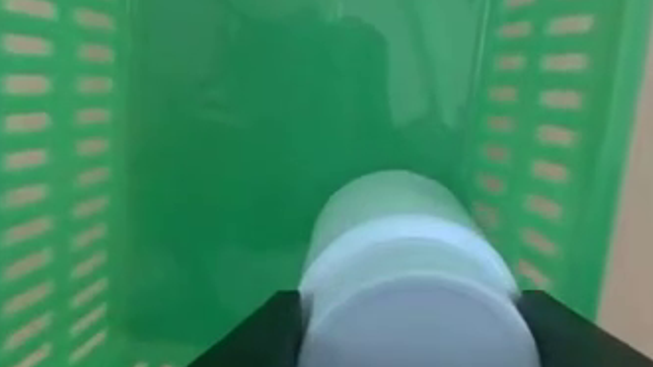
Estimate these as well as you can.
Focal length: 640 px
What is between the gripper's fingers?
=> A pale, rounded container
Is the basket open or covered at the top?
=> The basket is open at the top.
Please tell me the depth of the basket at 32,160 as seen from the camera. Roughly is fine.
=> Somewhere near 13 centimetres.
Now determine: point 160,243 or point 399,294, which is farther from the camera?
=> Point 160,243 sits farther back.
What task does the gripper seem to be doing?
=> It seems to be putting a pale, rounded container into a green basket or taking it out.
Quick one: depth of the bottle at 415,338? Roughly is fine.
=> About 8 centimetres from the camera.
